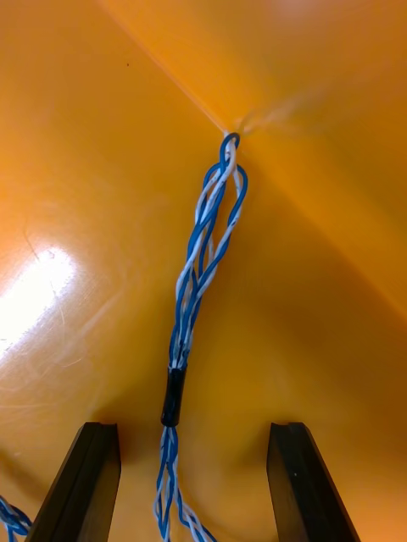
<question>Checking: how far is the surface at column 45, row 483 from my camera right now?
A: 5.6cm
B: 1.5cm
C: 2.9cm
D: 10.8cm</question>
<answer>D: 10.8cm</answer>
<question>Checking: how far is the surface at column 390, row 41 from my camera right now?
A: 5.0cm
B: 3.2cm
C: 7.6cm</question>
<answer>C: 7.6cm</answer>
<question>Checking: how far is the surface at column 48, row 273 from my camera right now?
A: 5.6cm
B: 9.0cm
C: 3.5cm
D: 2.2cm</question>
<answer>B: 9.0cm</answer>
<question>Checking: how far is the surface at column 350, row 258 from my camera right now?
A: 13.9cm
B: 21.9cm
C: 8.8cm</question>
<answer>C: 8.8cm</answer>
